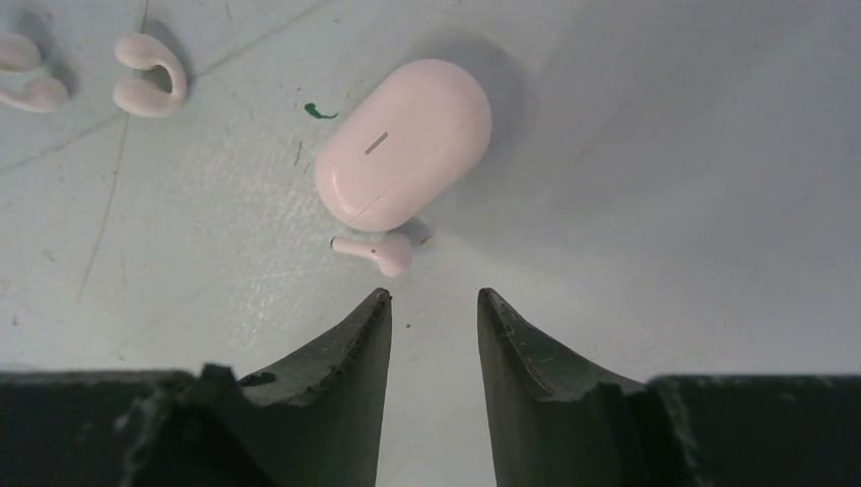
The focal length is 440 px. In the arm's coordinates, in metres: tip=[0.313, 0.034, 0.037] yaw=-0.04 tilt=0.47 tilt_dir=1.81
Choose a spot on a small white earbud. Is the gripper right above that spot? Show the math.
Small white earbud: pixel (390, 253)
Spot straight below the gripper: (444, 254)
Gap right in the picture ≈ -0.022 m
Gap up in the picture ≈ 0.002 m
Picture right, in the arm's axes = (cos(yaw), sin(yaw)) = (cos(-0.04), sin(-0.04)) = (0.999, -0.040)
Picture up, in the arm's axes = (-sin(yaw), cos(yaw)) = (0.040, 0.999)
Move = gap right × picture right + gap up × picture up = -0.022 × (0.999, -0.040) + 0.002 × (0.040, 0.999) = (-0.022, 0.003) m
Goal = tip + move = (0.313, 0.034) + (-0.022, 0.003) = (0.291, 0.037) m
Length of the move = √((-0.022)² + 0.003²) = 0.022 m
Lined up (within 0.02 m)? 0.022 ≥ 0.02, so no
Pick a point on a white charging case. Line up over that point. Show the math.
White charging case: pixel (410, 141)
Spot straight below the gripper: (444, 254)
Gap right in the picture ≈ -0.007 m
Gap up in the picture ≈ 0.051 m
Picture right, in the arm's axes = (cos(yaw), sin(yaw)) = (cos(-0.04), sin(-0.04)) = (0.999, -0.040)
Picture up, in the arm's axes = (-sin(yaw), cos(yaw)) = (0.040, 0.999)
Move = gap right × picture right + gap up × picture up = -0.007 × (0.999, -0.040) + 0.051 × (0.040, 0.999) = (-0.005, 0.051) m
Goal = tip + move = (0.313, 0.034) + (-0.005, 0.051) = (0.308, 0.085) m
Length of the move = √((-0.005)² + 0.051²) = 0.051 m
Lined up already (within 0.02 m)? 0.051 ≥ 0.02, so no
